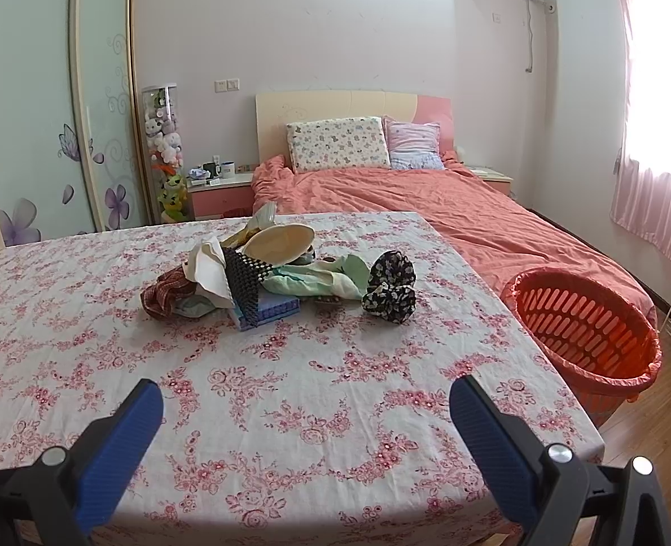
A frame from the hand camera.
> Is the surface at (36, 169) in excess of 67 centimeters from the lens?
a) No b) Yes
b) Yes
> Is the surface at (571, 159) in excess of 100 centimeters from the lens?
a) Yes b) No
a) Yes
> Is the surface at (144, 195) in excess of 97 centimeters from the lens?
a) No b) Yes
b) Yes
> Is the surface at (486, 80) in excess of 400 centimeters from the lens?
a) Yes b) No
b) No
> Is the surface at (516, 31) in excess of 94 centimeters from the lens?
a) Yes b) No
a) Yes
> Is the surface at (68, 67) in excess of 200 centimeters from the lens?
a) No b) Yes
a) No
